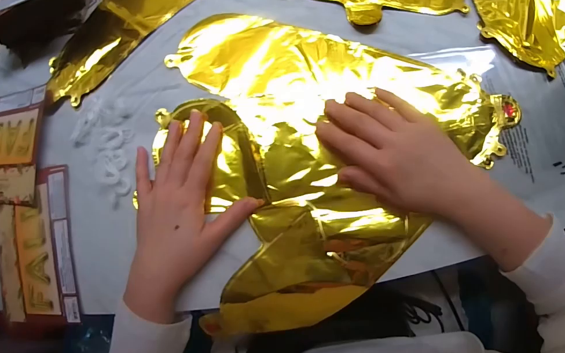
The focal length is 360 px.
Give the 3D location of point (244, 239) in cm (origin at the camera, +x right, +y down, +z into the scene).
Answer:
(-4.0, 6.5, 36.7)

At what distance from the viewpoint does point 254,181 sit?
370 millimetres

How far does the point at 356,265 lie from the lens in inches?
13.88

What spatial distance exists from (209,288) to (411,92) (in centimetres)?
30.7

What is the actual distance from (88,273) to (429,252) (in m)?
0.395

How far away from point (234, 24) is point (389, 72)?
200 millimetres

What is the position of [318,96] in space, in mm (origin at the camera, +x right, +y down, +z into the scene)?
(39, -89, 388)

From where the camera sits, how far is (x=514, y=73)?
365 millimetres

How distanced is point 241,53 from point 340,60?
11.8cm

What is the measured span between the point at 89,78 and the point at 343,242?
389 millimetres

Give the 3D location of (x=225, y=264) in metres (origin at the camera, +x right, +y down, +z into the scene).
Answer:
(-0.061, 0.091, 0.364)

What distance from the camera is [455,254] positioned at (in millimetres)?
334

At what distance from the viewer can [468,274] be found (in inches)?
25.69

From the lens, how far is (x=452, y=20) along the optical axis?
0.385 metres

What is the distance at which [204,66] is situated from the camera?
0.408 meters

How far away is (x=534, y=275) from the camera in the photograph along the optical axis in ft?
0.913

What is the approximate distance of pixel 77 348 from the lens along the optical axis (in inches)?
29.56
